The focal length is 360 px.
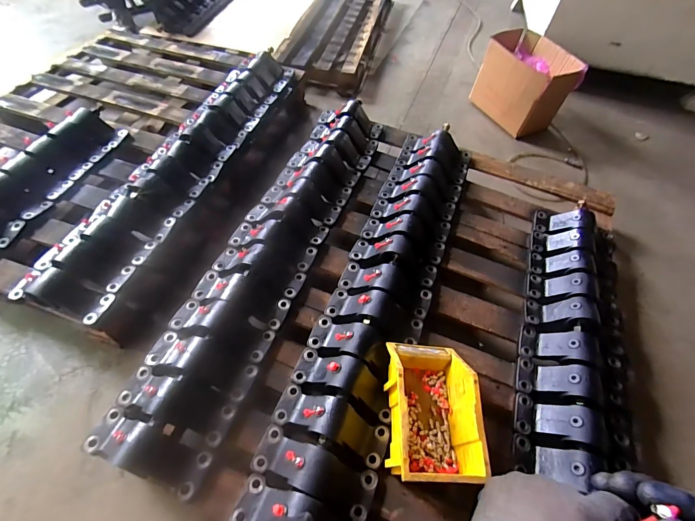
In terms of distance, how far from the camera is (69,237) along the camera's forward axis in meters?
0.88

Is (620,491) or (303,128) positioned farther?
(303,128)

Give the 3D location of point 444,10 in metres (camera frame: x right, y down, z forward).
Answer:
(0.609, -1.576, 2.246)

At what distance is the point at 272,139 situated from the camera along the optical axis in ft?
4.40

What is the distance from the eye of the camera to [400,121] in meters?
1.53

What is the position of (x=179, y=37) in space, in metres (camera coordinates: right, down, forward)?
(-0.759, -1.006, 1.609)

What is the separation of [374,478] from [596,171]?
138.6cm

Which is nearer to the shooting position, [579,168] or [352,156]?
[352,156]

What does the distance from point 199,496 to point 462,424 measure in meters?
0.48

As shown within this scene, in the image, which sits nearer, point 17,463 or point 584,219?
point 17,463

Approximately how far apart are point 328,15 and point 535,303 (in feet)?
5.75

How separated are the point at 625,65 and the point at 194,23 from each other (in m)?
2.00

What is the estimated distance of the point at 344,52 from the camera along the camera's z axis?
1753mm

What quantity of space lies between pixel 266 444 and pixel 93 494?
0.39 meters

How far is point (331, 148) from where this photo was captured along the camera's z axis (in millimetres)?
1092

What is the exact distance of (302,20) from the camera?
72.22 inches

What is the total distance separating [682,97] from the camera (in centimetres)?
165.2

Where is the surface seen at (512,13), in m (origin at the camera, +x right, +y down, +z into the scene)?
(1.009, -1.517, 2.184)

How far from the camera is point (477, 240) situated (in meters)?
1.00

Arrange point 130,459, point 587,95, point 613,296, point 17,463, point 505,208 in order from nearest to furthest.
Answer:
point 130,459
point 17,463
point 613,296
point 505,208
point 587,95

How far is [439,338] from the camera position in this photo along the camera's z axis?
2.736ft

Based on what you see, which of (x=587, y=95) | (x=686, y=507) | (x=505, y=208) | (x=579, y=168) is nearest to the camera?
(x=686, y=507)

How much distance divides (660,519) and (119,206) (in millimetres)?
1085
